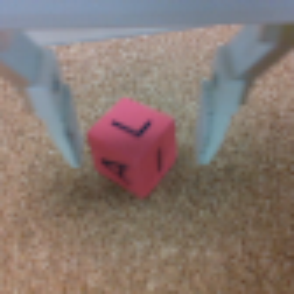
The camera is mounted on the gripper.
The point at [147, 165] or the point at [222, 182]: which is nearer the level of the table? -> The point at [222, 182]
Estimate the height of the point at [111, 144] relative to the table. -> Approx. 0.035 meters
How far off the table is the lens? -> Approx. 0.176 meters
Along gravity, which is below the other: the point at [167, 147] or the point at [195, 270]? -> The point at [195, 270]
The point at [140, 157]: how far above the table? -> Approx. 0.034 meters
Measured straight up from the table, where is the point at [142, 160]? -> Approx. 0.032 meters
